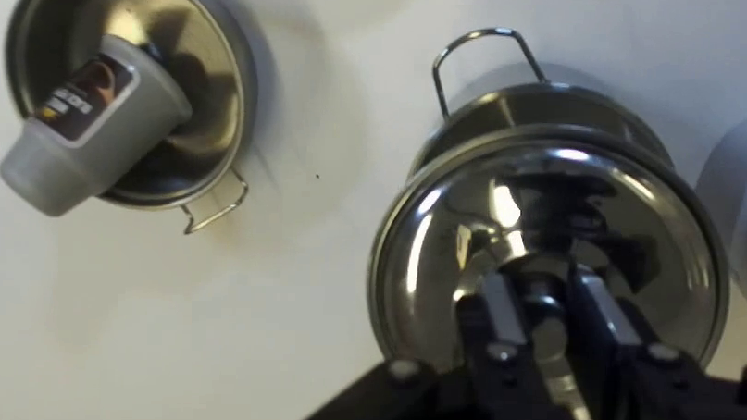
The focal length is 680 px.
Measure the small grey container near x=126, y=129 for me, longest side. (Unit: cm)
7.3 cm
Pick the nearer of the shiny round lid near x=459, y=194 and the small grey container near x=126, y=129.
the shiny round lid
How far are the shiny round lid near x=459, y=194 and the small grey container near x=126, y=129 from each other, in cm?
15.4 cm
